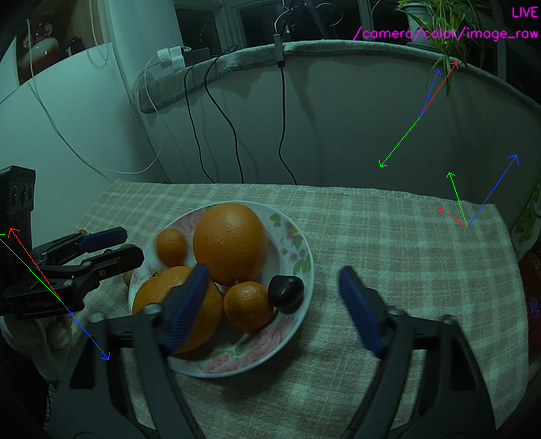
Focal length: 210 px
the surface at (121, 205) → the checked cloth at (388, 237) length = 46 cm
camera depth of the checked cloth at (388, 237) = 20 cm
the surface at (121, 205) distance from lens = 34 cm
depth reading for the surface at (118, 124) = 43 cm
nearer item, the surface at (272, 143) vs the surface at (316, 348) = The surface at (316, 348)
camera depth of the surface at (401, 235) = 20 cm
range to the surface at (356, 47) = 25 cm
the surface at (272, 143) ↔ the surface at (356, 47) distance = 28 cm
